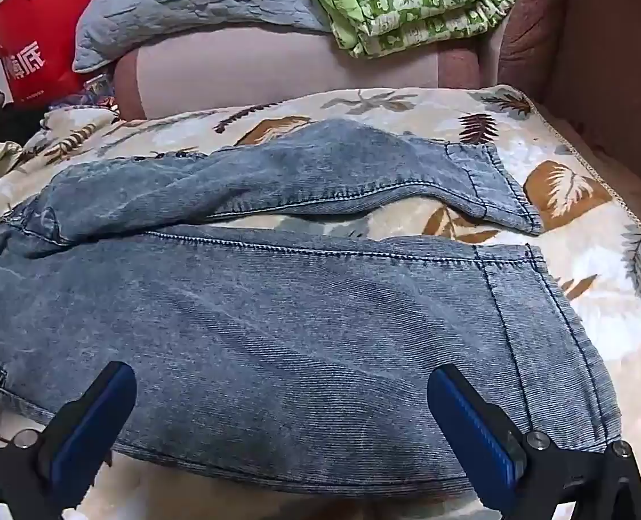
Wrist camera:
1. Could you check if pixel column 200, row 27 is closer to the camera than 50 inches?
yes
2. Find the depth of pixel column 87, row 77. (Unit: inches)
23.5 inches
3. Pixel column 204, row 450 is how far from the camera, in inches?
6.0 inches
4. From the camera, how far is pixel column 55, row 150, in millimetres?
491 millimetres
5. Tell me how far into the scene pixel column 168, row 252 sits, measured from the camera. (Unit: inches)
10.8 inches
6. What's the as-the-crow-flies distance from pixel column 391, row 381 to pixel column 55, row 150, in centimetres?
66.9 centimetres
